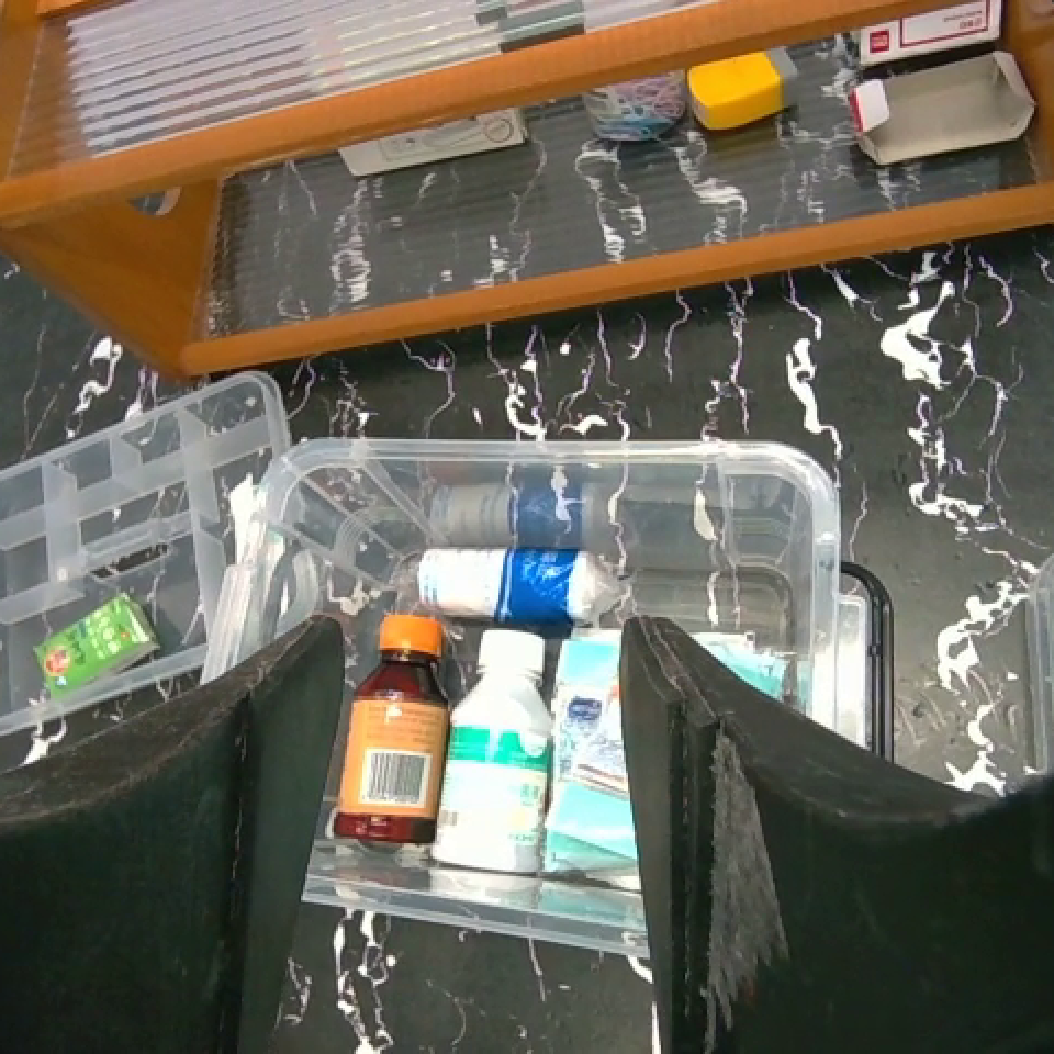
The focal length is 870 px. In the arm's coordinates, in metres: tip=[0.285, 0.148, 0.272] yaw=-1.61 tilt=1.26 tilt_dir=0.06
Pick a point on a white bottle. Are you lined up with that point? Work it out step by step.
White bottle: at (503, 725)
Where the gripper would land if lowered vertically: (667, 771)
Gap right in the image ≈ -0.062 m
Gap up in the image ≈ 0.017 m
Image right, in the arm's axes = (cos(yaw), sin(yaw)) = (cos(-1.61), sin(-1.61)) = (-0.039, -0.999)
Image up, in the arm's axes = (-sin(yaw), cos(yaw)) = (0.999, -0.039)
Move = gap right × image right + gap up × image up = -0.062 × (-0.039, -0.999) + 0.017 × (0.999, -0.039) = (0.019, 0.061) m
Target = tip + move = (0.285, 0.148) + (0.019, 0.061) = (0.304, 0.209) m
Length of the move = √(0.019² + 0.061²) = 0.064 m
Lined up (within 0.02 m)? 0.064 ≥ 0.02, so no
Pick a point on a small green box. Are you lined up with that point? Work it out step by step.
Small green box: at (113, 637)
Where the gripper would land if lowered vertically: (667, 771)
Gap right in the image ≈ -0.279 m
Gap up in the image ≈ 0.073 m
Image right, in the arm's axes = (cos(yaw), sin(yaw)) = (cos(-1.61), sin(-1.61)) = (-0.039, -0.999)
Image up, in the arm's axes = (-sin(yaw), cos(yaw)) = (0.999, -0.039)
Move = gap right × image right + gap up × image up = -0.279 × (-0.039, -0.999) + 0.073 × (0.999, -0.039) = (0.084, 0.276) m
Target = tip + move = (0.285, 0.148) + (0.084, 0.276) = (0.369, 0.424) m
Length of the move = √(0.084² + 0.276²) = 0.288 m
Lined up (within 0.02 m)? 0.288 ≥ 0.02, so no
